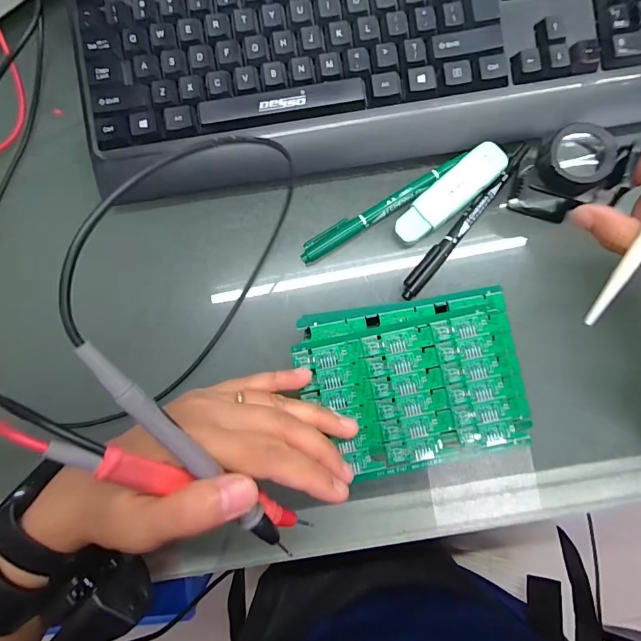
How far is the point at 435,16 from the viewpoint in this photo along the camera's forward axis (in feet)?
0.87

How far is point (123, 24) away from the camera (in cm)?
27.0

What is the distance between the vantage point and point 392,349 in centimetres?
24.3

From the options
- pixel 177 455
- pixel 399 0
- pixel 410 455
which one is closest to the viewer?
pixel 177 455

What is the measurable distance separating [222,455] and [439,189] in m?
0.22

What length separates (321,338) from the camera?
24.5 cm

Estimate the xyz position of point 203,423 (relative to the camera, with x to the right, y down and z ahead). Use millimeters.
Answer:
(-56, 49, 189)

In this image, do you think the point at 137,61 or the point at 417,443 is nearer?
the point at 417,443

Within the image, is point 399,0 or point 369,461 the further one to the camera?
point 399,0

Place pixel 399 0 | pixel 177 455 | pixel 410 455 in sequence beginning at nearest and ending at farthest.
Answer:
pixel 177 455 < pixel 410 455 < pixel 399 0

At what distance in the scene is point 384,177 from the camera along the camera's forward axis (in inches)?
11.48

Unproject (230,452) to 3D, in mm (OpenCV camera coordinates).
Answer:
(-41, 60, 181)

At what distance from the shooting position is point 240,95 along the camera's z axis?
10.55 inches

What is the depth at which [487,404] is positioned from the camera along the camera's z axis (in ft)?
0.78

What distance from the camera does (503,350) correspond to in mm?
242

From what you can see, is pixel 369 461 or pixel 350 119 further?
pixel 350 119

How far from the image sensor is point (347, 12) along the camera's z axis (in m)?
0.26

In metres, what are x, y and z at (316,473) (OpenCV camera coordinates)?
(-0.002, 0.074, 0.192)

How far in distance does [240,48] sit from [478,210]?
0.20 metres

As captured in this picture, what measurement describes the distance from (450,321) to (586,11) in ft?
0.76

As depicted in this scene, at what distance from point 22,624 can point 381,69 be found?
15.78 inches

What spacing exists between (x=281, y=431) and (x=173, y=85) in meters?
0.24

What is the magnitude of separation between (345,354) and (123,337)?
0.17 metres
